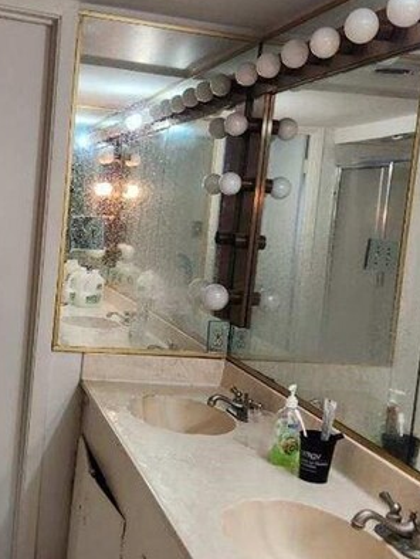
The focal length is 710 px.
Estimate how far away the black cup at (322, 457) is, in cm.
173.0
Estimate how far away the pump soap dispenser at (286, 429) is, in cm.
183.5
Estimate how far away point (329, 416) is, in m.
1.757
